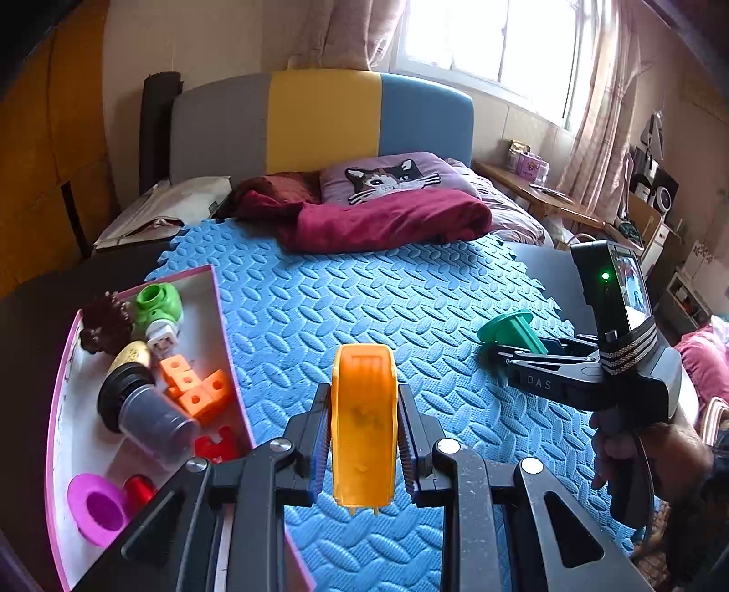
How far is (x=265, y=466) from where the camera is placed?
6.7cm

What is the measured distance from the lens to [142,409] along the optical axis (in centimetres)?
12.7

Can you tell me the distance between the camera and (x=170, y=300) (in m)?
0.214

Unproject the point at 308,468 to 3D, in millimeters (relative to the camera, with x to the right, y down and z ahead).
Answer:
(-15, 43, 71)

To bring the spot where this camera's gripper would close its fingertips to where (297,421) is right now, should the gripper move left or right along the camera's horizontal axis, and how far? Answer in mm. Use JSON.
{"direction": "left", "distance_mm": 22}

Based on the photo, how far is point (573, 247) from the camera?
0.440 ft

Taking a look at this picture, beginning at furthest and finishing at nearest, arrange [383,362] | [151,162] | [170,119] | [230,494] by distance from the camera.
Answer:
[151,162] > [170,119] > [383,362] > [230,494]

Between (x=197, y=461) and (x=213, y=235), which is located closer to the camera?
(x=197, y=461)

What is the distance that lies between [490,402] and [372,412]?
158 mm

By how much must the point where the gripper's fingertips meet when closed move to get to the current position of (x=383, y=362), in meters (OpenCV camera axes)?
(0.009, -0.017, -0.019)

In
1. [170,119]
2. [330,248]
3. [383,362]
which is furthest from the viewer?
[170,119]

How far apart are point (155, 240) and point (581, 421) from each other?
71.9 cm

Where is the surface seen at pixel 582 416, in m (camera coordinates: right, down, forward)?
(0.221, 0.099, 0.203)

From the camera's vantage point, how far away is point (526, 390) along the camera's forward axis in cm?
16.6

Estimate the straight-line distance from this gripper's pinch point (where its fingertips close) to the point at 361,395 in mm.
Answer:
26

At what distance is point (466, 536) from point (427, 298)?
27.6 centimetres

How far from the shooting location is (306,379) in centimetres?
21.6

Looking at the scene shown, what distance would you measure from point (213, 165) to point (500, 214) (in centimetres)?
89.8

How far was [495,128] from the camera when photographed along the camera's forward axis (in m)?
1.054

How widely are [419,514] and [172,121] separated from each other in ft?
3.892

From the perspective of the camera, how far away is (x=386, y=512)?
146 mm

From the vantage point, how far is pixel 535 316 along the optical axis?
12.18 inches

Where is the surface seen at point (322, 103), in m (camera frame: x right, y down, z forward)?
(-0.129, -0.701, 0.711)

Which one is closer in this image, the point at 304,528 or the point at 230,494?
the point at 230,494

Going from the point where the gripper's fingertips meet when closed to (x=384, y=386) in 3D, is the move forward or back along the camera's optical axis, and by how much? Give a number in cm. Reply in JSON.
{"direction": "back", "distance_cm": 2.4}

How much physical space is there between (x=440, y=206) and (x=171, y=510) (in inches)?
16.79

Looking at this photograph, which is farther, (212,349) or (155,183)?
(155,183)
